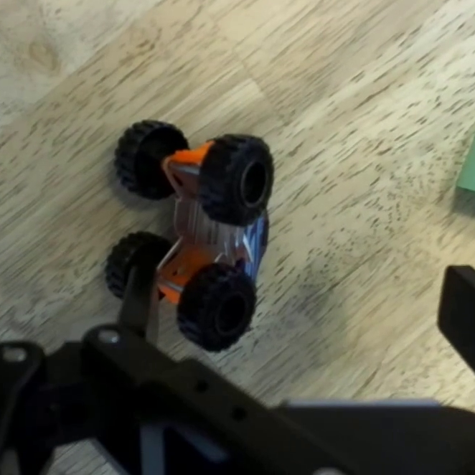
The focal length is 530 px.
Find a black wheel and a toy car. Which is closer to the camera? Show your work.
Black wheel: pixel (151, 138), depth ~ 17.7 cm
Toy car: pixel (218, 176), depth ~ 15.1 cm
Comparison: 15.1 < 17.7
Answer: toy car
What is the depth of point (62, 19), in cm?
17.9
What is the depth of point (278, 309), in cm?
22.0
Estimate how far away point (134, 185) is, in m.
0.182
